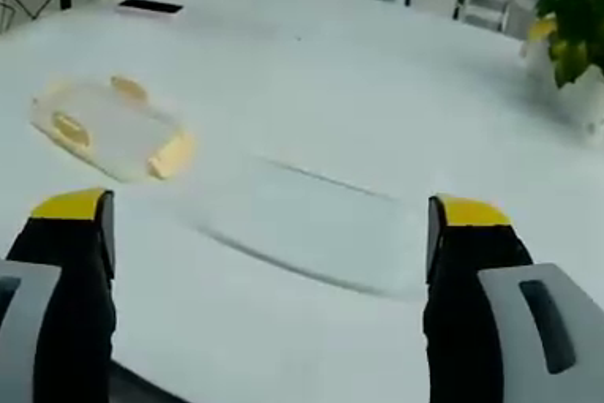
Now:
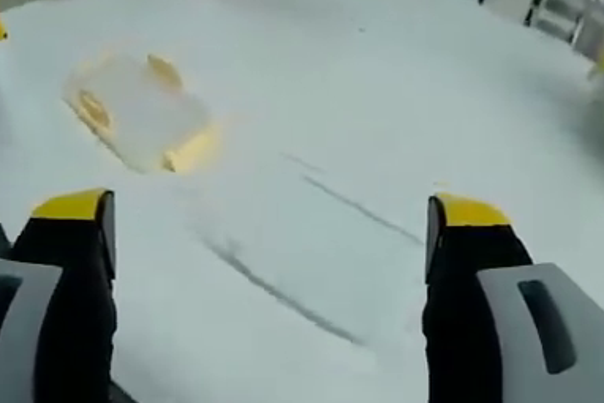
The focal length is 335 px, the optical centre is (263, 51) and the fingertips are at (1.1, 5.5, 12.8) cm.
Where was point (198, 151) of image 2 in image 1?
[178, 157]
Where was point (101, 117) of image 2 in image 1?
[79, 135]
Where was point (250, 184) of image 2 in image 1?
[234, 178]
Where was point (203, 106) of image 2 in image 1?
[174, 117]
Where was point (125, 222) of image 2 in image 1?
[123, 228]
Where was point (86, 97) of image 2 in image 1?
[61, 117]
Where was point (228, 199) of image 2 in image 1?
[217, 194]
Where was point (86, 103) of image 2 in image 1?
[61, 124]
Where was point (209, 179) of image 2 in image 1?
[195, 180]
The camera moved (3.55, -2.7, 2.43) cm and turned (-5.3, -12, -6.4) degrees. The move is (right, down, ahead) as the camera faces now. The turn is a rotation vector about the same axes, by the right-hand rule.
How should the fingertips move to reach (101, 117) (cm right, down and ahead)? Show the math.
Match in image 1: (79, 135)
Lens distortion: too large to triangulate
Estimated depth ≈ 28.7 cm
Right of the camera ≈ -15.3 cm
Down from the camera ≈ 6.3 cm
Offset = (right, down, depth) − fingertips = (-15.3, 6.3, 28.7) − (1.1, 5.5, 12.8) = (-16.4, 0.8, 15.9) cm
Between the fingers? no
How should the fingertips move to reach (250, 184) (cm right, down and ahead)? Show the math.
Match in image 1: (234, 178)
Lens distortion: small
Without the rotation = (234, 178) rotated by (5.3, 12, 6.4) degrees = (292, 144)
Shift in x = 292 − 250 = 42 px
Pixels from centre = 292 − 263 = 29 px
Depth = (focal length × move right − pixels from centre × move ahead) / shift = (335 × 3.55 − 29 × 2.43) / 42 = (1189.25 − 70.47) / 42 = 1118.78 / 42 = 26.6 cm
Right of the camera ≈ -1.1 cm
Down from the camera ≈ 11.2 cm
Offset = (right, down, depth) − fingertips = (-1.1, 11.2, 26.6) − (1.1, 5.5, 12.8) = (-2.2, 5.7, 13.8) cm
Between the fingers? no
